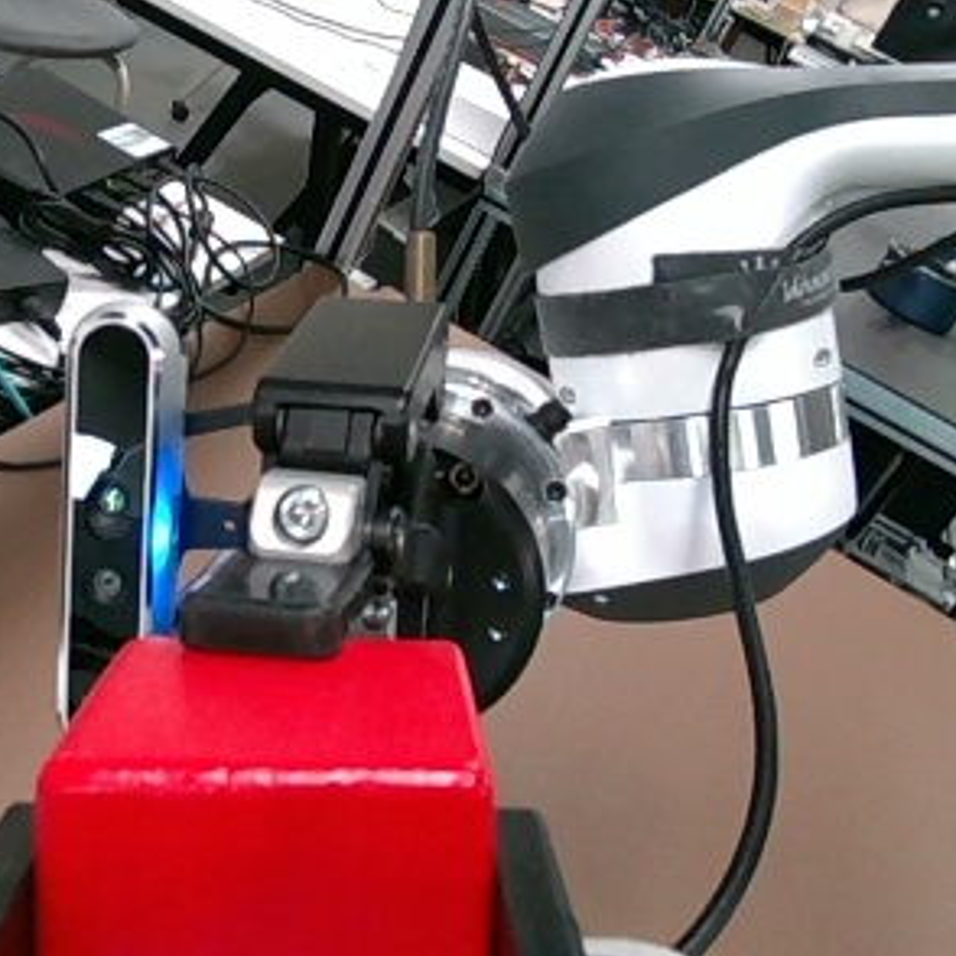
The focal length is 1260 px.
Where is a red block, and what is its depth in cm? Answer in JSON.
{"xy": [265, 830], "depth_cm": 13.2}
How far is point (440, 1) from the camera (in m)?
1.293
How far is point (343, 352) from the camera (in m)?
0.226
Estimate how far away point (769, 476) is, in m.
0.381
